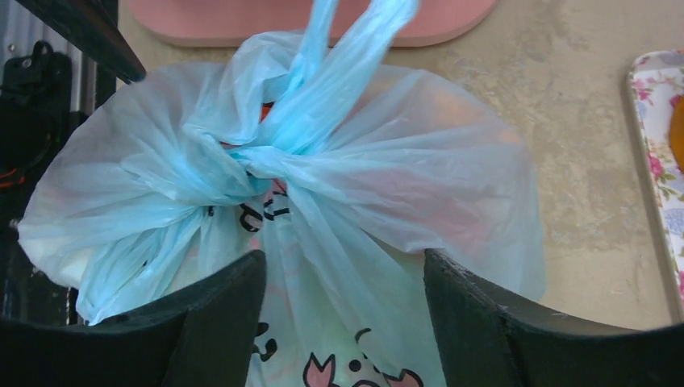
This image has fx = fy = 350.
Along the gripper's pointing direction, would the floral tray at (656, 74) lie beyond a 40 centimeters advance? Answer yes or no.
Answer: no
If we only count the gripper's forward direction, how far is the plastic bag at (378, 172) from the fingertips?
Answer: approximately 2.0 centimeters
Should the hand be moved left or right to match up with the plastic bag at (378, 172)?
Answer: right
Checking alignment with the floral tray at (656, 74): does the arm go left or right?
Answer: right
